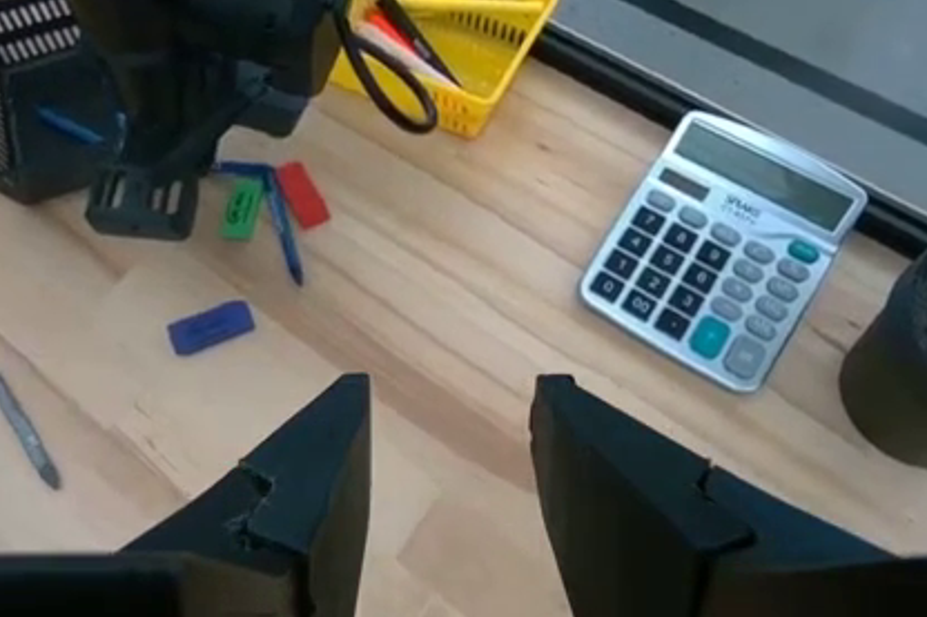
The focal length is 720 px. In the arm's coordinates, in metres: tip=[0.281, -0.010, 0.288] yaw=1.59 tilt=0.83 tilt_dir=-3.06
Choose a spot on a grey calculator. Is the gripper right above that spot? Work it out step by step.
Grey calculator: pixel (727, 246)
Going straight down, the gripper lands at: (449, 573)
Gap right in the picture ≈ 0.176 m
Gap up in the picture ≈ 0.183 m
Picture right, in the arm's axes = (cos(yaw), sin(yaw)) = (cos(1.59), sin(1.59)) = (-0.019, 1.000)
Picture up, in the arm's axes = (-sin(yaw), cos(yaw)) = (-1.000, -0.019)
Move = gap right × picture right + gap up × picture up = 0.176 × (-0.019, 1.000) + 0.183 × (-1.000, -0.019) = (-0.186, 0.173) m
New position = tip + move = (0.281, -0.010) + (-0.186, 0.173) = (0.095, 0.163) m
Distance to move = √((-0.186)² + 0.173²) = 0.254 m
Lined up (within 0.02 m)? 0.254 ≥ 0.02, so no
